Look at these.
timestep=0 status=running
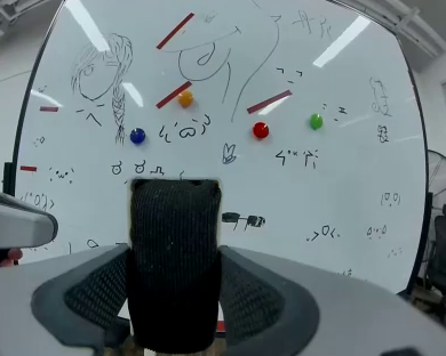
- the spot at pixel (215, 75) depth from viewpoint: 12 in
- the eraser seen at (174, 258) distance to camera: 4 in
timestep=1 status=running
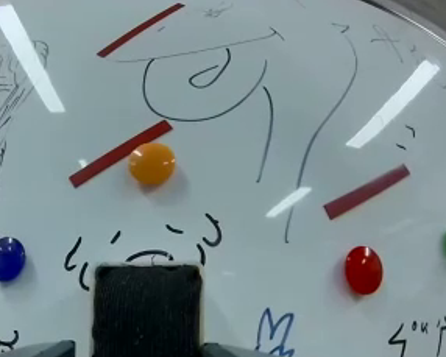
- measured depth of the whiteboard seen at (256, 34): 10 in
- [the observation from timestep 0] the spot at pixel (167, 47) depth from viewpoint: 11 in
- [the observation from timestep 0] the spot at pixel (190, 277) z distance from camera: 4 in
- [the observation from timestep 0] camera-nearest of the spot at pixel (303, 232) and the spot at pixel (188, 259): the spot at pixel (188, 259)
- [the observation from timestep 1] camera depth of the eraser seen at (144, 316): 3 in
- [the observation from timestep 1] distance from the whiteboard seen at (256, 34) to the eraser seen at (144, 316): 11 in
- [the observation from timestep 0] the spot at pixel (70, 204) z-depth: 10 in
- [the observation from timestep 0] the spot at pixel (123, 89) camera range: 11 in
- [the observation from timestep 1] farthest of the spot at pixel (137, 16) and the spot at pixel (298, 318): the spot at pixel (137, 16)
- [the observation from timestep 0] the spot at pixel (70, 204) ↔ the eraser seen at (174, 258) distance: 13 in
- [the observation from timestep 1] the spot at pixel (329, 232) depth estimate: 6 in
